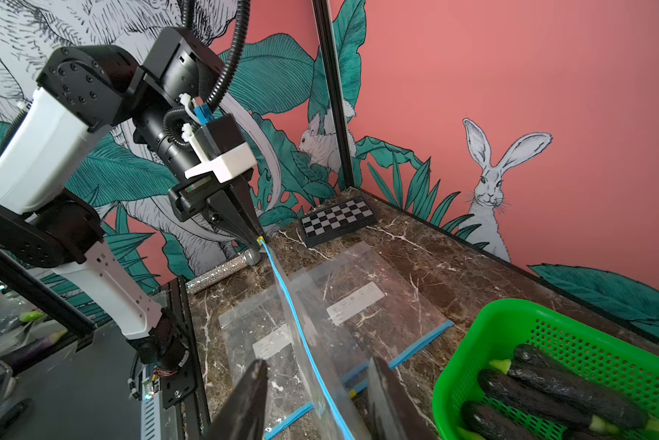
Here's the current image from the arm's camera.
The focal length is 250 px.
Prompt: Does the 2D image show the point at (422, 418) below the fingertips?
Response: yes

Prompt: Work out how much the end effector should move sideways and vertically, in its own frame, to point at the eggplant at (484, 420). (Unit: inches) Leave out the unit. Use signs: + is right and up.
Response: (10, -12)

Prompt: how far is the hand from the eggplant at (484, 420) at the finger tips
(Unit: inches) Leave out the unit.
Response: 16

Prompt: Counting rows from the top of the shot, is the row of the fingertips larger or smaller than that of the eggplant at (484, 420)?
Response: smaller

